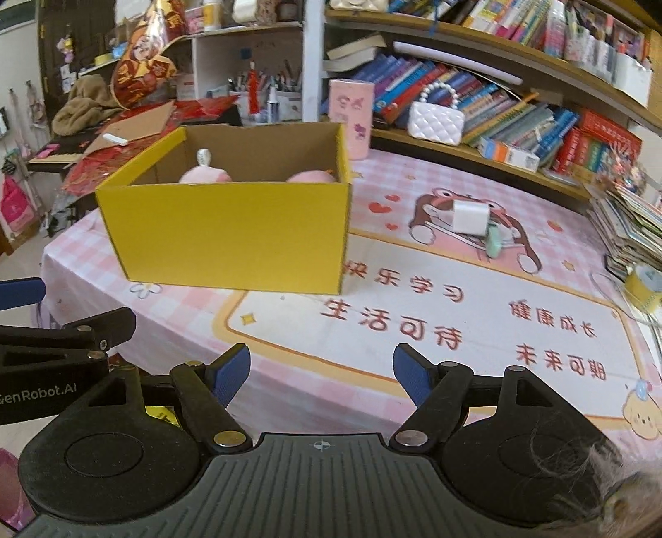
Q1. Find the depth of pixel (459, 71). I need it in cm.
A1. 54.5 centimeters from the camera.

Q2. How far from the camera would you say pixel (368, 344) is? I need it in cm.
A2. About 25.8 centimeters from the camera.

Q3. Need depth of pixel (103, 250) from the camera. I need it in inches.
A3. Its depth is about 13.4 inches.

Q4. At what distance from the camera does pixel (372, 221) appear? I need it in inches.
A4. 16.1 inches from the camera.

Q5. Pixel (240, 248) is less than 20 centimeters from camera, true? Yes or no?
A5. No.

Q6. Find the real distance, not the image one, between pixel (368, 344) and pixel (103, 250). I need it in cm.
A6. It comes to 35.4 centimeters.

